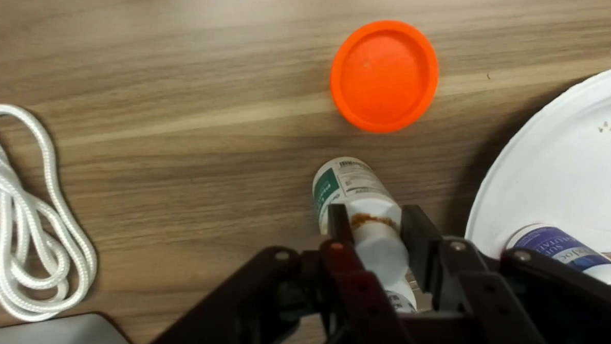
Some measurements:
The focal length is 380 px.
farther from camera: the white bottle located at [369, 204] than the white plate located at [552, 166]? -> no
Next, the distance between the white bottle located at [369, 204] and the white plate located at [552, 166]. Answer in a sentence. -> The actual distance between the white bottle located at [369, 204] and the white plate located at [552, 166] is close to 15 cm.
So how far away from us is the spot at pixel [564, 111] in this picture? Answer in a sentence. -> The distance between the lens and the spot at pixel [564, 111] is 22 cm.
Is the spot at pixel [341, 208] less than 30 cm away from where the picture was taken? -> yes
